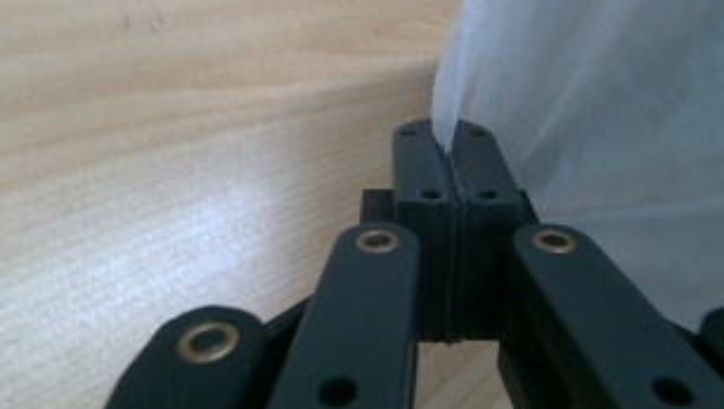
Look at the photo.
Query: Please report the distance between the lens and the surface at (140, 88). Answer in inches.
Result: 6.6 inches
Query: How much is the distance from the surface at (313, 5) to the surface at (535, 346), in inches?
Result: 6.7 inches
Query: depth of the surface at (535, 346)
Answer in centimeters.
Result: 7.6 centimeters
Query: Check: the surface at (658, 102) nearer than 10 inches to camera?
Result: yes
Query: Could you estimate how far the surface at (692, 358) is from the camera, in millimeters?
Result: 53 millimeters
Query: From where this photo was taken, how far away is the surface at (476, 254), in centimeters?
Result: 8.7 centimeters
